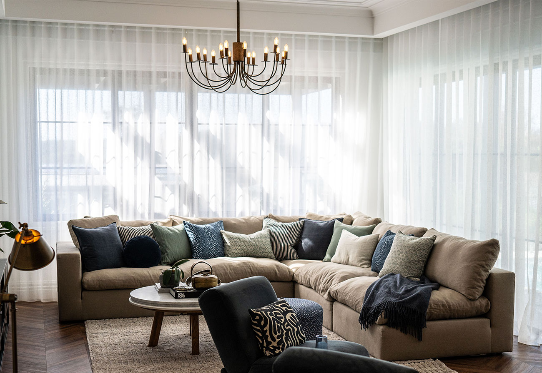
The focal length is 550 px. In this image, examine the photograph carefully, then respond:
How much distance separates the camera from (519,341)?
4.37 meters

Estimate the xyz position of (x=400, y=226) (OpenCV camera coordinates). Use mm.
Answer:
(1172, 366, 4973)

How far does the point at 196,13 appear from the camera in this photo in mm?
5684

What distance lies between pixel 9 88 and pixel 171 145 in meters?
1.70

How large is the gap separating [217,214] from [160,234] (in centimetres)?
99

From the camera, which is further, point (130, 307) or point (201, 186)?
point (201, 186)

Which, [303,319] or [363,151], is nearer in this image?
[303,319]

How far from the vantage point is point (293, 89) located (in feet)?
20.5

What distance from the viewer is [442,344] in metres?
3.80

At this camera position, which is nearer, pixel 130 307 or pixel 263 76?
pixel 130 307

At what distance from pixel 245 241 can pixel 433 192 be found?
1.97 meters

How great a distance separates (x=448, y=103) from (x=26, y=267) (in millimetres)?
4269

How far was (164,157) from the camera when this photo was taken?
5.95m

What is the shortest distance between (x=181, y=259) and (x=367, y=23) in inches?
131

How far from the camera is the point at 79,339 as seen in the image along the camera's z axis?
14.0 feet

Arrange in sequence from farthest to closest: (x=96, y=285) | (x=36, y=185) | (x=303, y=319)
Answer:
1. (x=36, y=185)
2. (x=96, y=285)
3. (x=303, y=319)

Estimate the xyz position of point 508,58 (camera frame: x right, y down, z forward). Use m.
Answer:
(1.98, -1.07, 4.57)

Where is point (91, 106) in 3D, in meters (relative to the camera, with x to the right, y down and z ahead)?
(-1.87, -0.84, 5.73)

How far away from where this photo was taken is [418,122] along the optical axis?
5.80m

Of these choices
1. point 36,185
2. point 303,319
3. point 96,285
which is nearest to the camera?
point 303,319

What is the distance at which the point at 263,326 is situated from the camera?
2730 mm

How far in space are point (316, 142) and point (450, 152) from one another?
1.63 m

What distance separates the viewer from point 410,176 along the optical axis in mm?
5902
